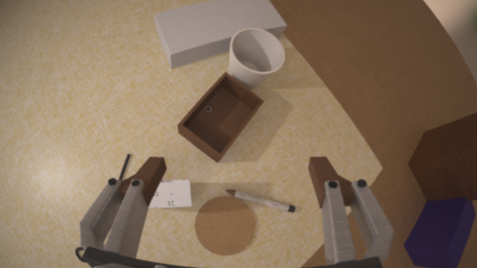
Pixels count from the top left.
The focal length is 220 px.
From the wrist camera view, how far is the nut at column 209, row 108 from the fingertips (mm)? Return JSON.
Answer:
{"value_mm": 228}
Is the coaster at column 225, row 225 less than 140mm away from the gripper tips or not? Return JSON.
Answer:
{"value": false}
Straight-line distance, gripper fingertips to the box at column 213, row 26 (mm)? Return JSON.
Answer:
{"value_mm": 293}
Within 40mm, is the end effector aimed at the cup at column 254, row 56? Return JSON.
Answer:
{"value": true}
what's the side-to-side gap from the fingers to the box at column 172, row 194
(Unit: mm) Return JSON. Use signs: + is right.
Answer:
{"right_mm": -79}
